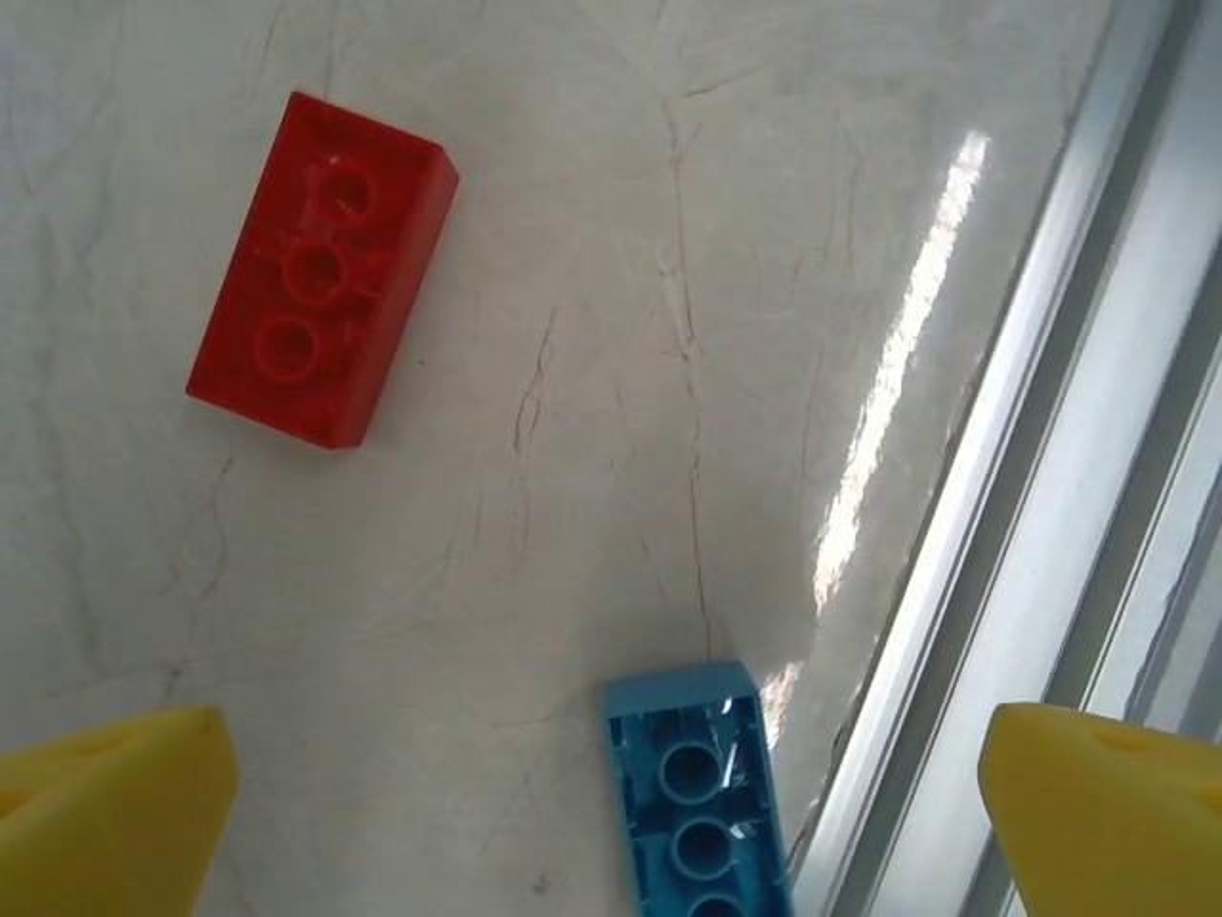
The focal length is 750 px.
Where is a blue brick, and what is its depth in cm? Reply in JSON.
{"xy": [684, 726], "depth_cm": 15.0}
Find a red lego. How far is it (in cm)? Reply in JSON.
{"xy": [354, 191], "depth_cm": 14.9}
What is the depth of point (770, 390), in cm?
16.8
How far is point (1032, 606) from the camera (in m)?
0.169
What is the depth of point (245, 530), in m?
0.171
